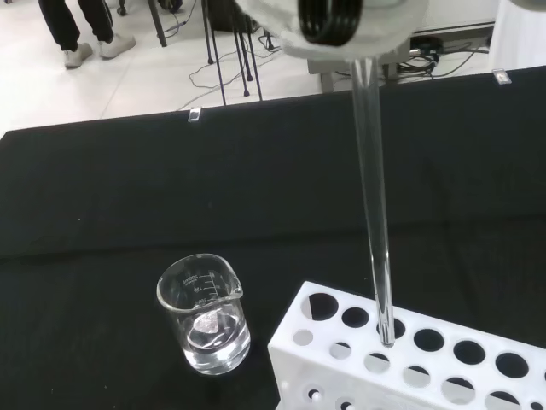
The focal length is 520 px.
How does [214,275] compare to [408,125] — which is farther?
[408,125]

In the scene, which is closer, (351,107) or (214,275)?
(214,275)

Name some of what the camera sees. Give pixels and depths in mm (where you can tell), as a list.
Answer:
- white test tube rack [410,359]: 372 mm
- long thin clear glass rod [373,196]

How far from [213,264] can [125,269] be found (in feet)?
0.600

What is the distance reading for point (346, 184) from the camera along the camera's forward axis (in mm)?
688

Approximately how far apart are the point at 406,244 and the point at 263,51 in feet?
8.415

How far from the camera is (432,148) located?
0.725 meters

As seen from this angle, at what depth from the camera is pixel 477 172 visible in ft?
2.201

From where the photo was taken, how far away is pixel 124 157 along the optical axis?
81.5cm

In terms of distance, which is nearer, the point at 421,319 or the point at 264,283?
the point at 421,319

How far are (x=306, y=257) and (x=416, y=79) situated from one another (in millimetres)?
2078

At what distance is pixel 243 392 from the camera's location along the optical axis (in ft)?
1.556

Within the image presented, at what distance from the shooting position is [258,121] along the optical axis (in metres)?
0.844

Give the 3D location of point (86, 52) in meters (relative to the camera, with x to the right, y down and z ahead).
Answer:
(-1.122, -0.912, 3.125)

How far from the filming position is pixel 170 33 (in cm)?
334.8

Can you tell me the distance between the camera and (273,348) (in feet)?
1.331

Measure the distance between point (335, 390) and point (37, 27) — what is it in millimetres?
4010

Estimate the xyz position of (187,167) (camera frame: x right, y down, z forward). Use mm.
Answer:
(-130, -56, 770)
